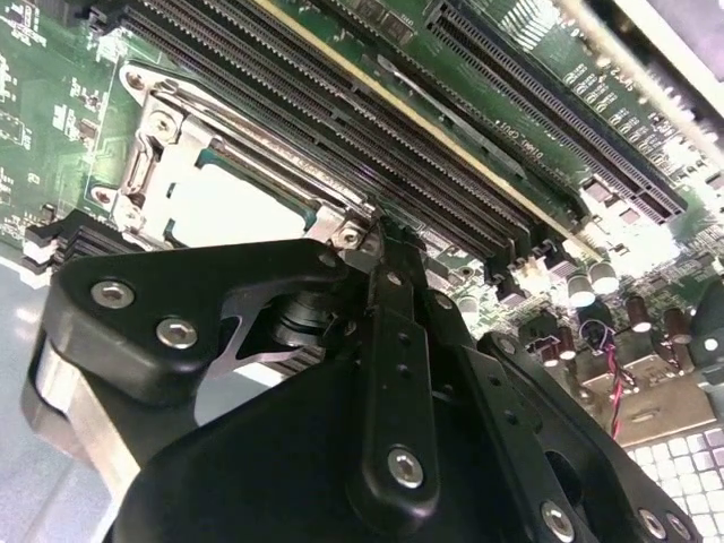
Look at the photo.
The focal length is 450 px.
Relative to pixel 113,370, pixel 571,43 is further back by 0.04 m.
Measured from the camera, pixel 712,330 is 0.16 m away.
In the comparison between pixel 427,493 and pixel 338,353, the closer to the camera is pixel 427,493.
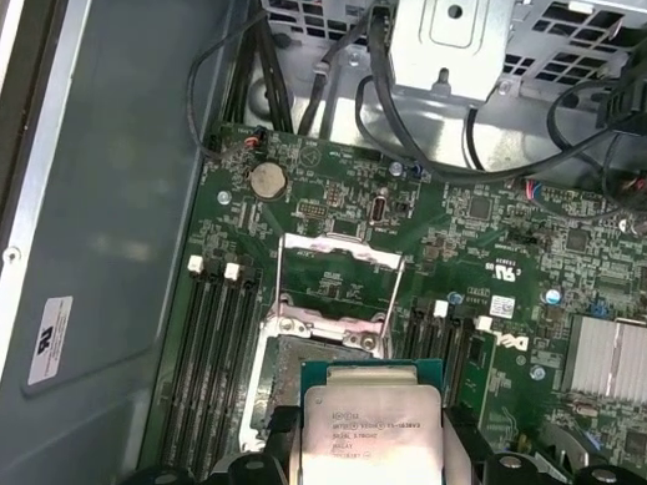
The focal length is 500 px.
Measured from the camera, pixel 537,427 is 0.27 m away.
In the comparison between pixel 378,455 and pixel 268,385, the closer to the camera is pixel 378,455.
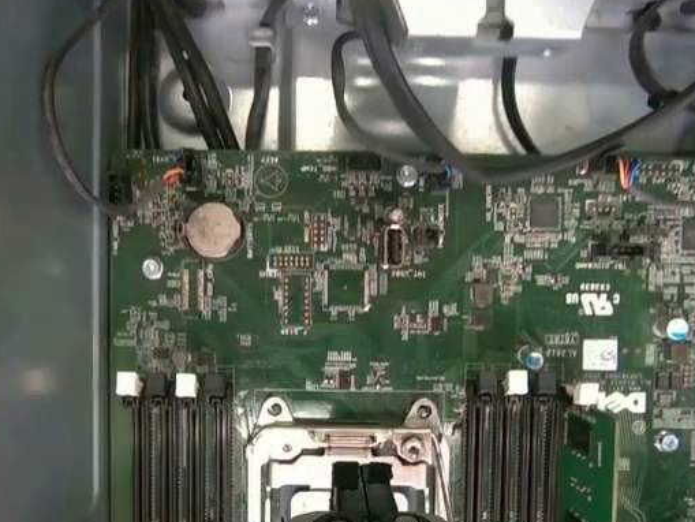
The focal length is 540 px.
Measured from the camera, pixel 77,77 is 0.18 m away.
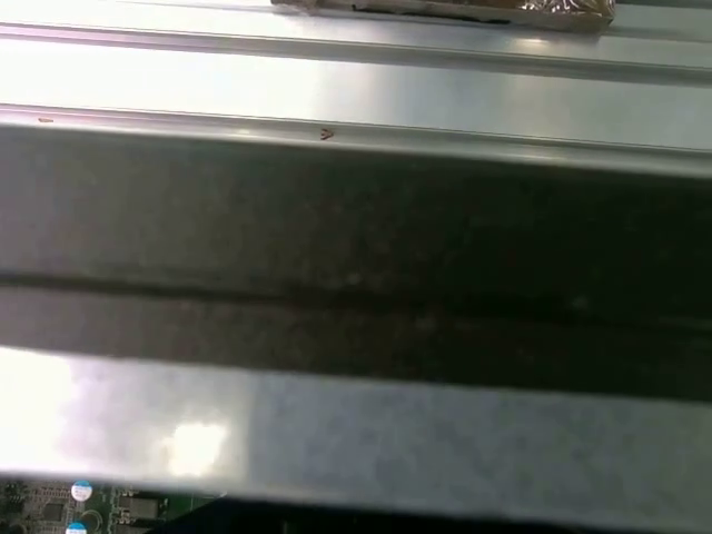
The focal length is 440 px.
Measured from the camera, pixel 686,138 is 0.20 m away.
